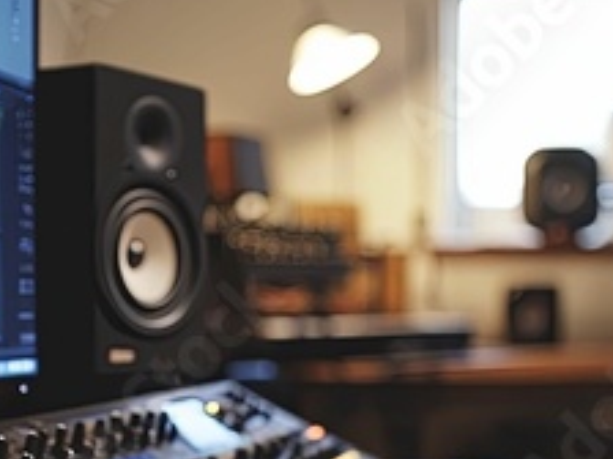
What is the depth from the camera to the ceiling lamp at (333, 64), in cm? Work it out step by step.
Edge pixels: (291, 53), (379, 53)
Physical size across the line of sight ≈ 16.2 cm
Size in the image = 379 − 291 = 88 px
Focal length ≈ 1370 px
Distance = focal length × physical size / size in the image = 1370 × 16.2 / 88 = 252.2 cm
